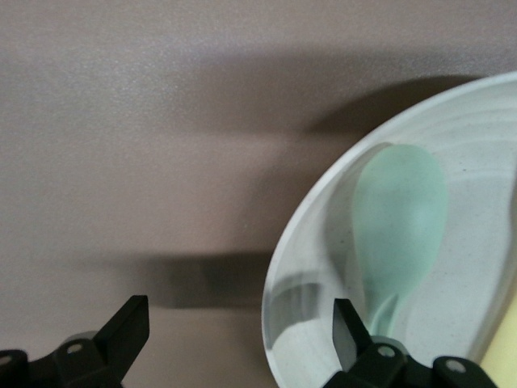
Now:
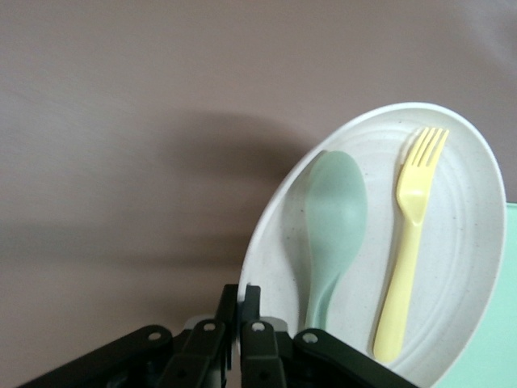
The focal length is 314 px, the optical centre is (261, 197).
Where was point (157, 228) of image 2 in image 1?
out of view
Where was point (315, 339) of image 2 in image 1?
on the gripper
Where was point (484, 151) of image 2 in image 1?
out of view
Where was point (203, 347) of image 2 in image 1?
on the gripper
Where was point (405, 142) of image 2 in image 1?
out of view
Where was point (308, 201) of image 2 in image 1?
moved
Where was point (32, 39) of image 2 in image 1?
out of view
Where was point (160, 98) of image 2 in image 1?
out of view
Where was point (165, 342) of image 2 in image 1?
on the gripper
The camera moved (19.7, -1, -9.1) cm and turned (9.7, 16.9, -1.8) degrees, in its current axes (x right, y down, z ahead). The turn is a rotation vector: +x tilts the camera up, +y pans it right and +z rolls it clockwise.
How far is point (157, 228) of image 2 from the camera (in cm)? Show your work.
Match in image 1: out of view, so can't triangulate
Depth by eye ≈ 26.4 cm
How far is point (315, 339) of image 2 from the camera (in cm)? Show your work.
Match in image 1: it moves with the camera, so can't triangulate
Depth by eye ≈ 10.9 cm
